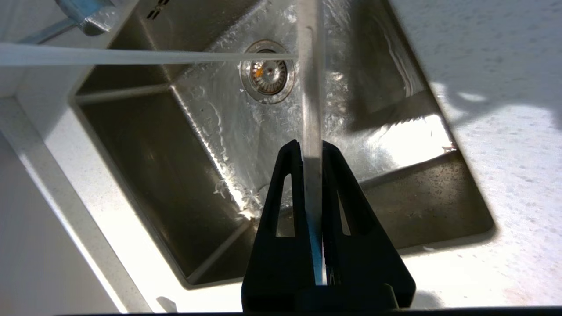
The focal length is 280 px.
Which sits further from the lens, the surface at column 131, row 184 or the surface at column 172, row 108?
surface at column 172, row 108

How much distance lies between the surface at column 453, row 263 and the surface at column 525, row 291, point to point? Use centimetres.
6.1

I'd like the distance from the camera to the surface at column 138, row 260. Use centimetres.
60.4

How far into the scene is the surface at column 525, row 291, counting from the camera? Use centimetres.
26.2

